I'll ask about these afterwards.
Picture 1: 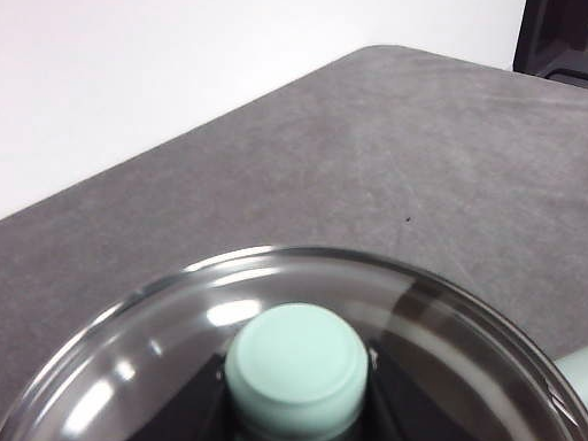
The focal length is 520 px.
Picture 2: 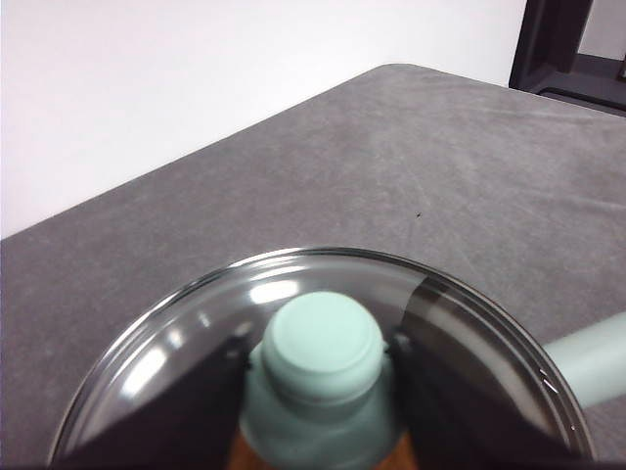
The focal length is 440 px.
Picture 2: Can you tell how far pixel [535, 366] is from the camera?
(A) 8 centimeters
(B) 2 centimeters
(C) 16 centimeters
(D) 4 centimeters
(C)
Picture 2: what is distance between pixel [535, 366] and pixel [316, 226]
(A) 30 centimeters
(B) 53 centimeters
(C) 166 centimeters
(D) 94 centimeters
(A)
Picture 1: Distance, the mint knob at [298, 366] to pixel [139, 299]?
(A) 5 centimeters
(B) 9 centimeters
(B)
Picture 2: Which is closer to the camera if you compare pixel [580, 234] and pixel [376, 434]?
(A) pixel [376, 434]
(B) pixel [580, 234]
(A)
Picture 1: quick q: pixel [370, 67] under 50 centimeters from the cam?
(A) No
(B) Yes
(A)
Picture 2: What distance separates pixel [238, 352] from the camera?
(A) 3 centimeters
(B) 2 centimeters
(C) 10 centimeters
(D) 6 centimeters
(C)
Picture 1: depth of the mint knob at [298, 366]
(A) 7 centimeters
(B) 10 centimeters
(B)
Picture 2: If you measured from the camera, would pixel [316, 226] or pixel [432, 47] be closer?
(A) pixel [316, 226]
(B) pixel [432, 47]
(A)
